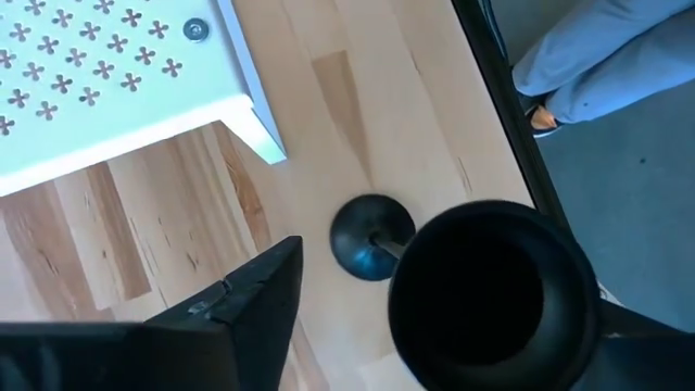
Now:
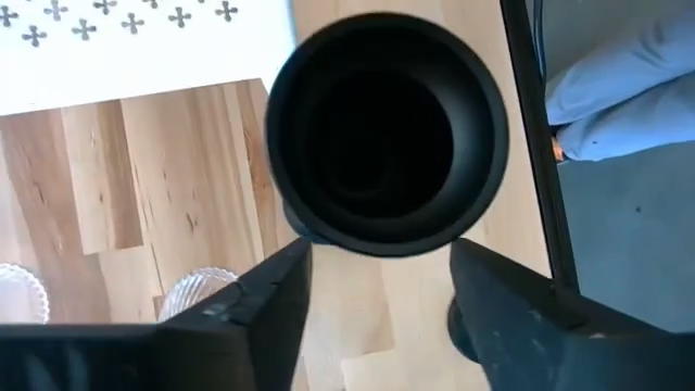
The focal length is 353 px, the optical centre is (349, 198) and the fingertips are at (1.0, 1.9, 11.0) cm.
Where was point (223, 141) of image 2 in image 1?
[209, 179]
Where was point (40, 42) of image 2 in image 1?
[10, 131]
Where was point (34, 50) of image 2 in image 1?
[6, 139]
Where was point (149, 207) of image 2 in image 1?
[150, 255]
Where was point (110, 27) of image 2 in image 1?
[69, 105]
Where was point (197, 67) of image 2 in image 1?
[156, 125]
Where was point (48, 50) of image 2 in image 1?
[18, 136]
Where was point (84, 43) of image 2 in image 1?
[48, 124]
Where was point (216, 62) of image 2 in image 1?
[173, 117]
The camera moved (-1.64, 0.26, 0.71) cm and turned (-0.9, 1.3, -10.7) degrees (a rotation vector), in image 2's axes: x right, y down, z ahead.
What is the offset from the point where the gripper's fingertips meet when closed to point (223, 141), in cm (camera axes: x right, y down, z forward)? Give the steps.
Same point in image 1: (209, 179)
Lens distortion: small
Corrected for the turn = (209, 179) rotated by (0.9, -1.3, 10.7) degrees = (206, 147)
Disparity in x = 206 − 223 = -17 px
Pixels from centre = 206 − 349 = -143 px
Depth = (focal length × move right − pixels from centre × move ahead) ÷ disparity = (353 × (-1.64) − (-143) × 0.71) ÷ (-17) = (-578.92 − (-101.53)) ÷ (-17) = -477.39 ÷ (-17) = 28.1 cm
Right of the camera = (x − centre x) × depth ÷ focal length = (223 − 349) × 28.1 ÷ 353 = -10.0 cm
Down from the camera = (y − centre y) × depth ÷ focal length = (141 − 198) × 28.1 ÷ 353 = -4.5 cm
From the fingertips = (right, down, depth) − fingertips = (-10.0, -4.5, 28.1) − (1.0, 1.9, 11.0) = (-11.0, -6.4, 17.1) cm
Would the fingertips close on that exact spot? no
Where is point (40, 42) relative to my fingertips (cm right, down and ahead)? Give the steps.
Same point in image 1: (10, 131)
Lens distortion: small
Corrected for the turn = (10, 131) rotated by (0.9, -1.3, 10.7) degrees = (12, 59)
Disparity in x = 12 − 40 = -28 px
Pixels from centre = 12 − 349 = -337 px
Depth = (focal length × move right − pixels from centre × move ahead) ÷ disparity = (353 × (-1.64) − (-337) × 0.71) ÷ (-28) = (-578.92 − (-239.27)) ÷ (-28) = -339.65 ÷ (-28) = 12.1 cm
Right of the camera = (x − centre x) × depth ÷ focal length = (40 − 349) × 12.1 ÷ 353 = -10.6 cm
Down from the camera = (y − centre y) × depth ÷ focal length = (42 − 198) × 12.1 ÷ 353 = -5.3 cm
From the fingertips = (right, down, depth) − fingertips = (-10.6, -5.3, 12.1) − (1.0, 1.9, 11.0) = (-11.6, -7.2, 1.1) cm
Would the fingertips close on that exact spot? no
